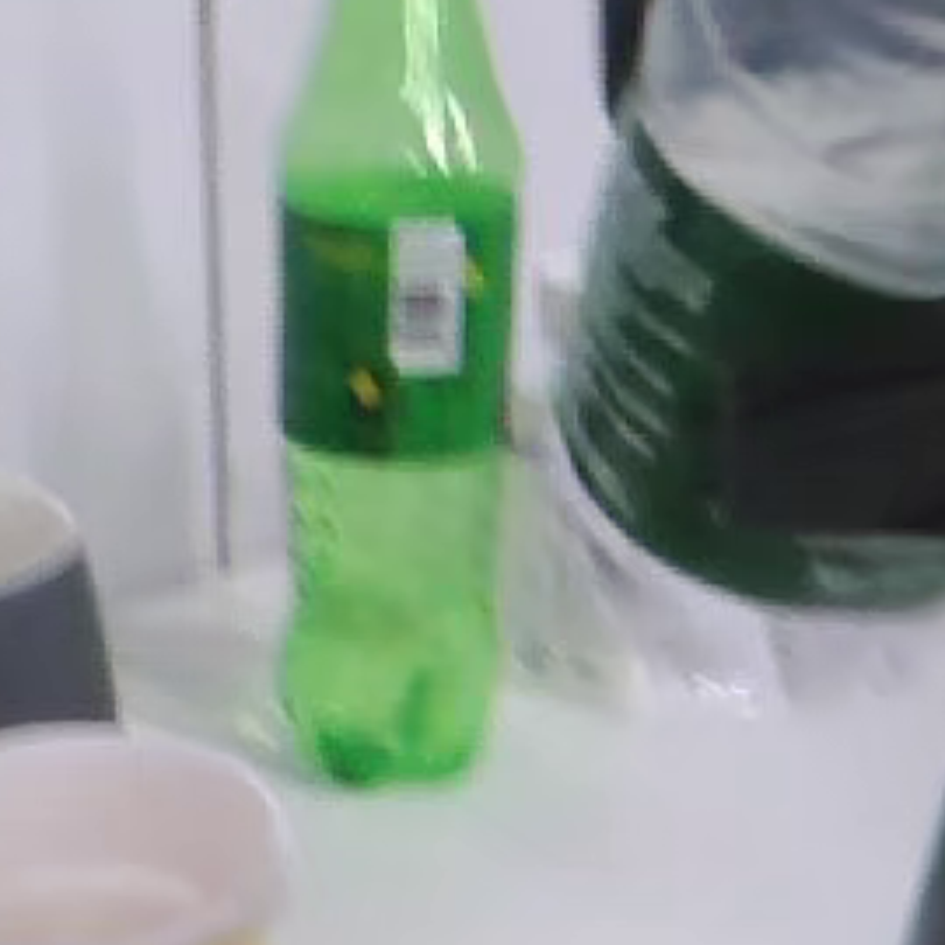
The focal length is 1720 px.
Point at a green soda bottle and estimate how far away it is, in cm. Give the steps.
Location: (400, 159)
Edge pixels: (280, 343), (510, 352)
Span in the image = sqrt((510 - 280)**2 + (352 - 343)**2) = 230 px
Real span ~ 5.6 cm
Depth = focal length * real span / span in the image = 1720 * 5.6 / 230 = 41.9 cm
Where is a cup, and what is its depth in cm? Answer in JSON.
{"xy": [68, 890], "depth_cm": 29.8}
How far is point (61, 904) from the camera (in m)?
0.291
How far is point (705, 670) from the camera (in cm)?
53.3
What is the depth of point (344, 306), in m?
0.405
